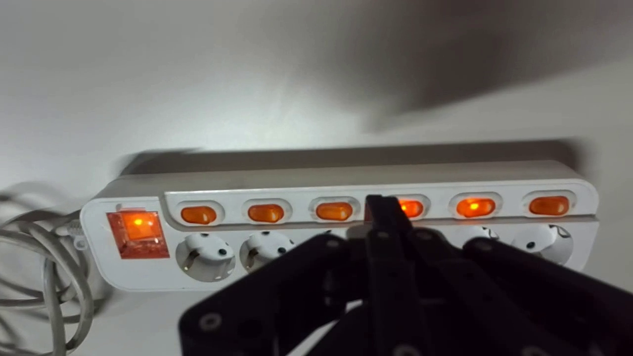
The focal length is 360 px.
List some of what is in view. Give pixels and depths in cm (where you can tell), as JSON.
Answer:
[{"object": "big red-orange switch", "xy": [140, 229], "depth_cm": 22.9}, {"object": "grey cable", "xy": [53, 297]}]

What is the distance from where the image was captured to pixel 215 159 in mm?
248

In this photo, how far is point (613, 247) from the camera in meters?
0.268

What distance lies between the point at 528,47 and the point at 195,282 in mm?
254

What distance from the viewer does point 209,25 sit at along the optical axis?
0.212 m

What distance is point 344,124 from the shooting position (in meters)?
0.235

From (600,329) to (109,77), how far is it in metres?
0.264

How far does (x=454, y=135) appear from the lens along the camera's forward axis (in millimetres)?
235

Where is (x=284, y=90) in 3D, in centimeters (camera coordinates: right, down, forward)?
(-2.1, -5.6, 22.7)

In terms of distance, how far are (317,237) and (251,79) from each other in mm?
136

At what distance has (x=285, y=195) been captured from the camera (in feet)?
0.714

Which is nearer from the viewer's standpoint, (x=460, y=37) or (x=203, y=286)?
(x=460, y=37)

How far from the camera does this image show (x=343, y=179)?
223 mm

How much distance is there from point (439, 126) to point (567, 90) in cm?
7.7

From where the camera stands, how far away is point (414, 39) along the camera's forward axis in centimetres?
21.1

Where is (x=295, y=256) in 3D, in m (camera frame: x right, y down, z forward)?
(-0.007, 0.024, 0.112)

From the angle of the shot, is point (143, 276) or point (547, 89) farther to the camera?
point (143, 276)

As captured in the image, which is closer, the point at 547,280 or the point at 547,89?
the point at 547,280
